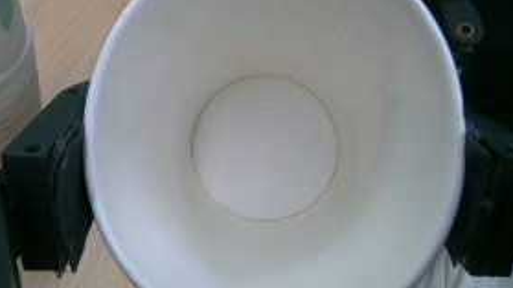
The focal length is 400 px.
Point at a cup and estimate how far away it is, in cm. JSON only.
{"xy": [273, 127], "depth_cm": 12.1}
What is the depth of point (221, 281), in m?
0.084
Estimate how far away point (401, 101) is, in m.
0.087
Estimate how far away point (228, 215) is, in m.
0.113
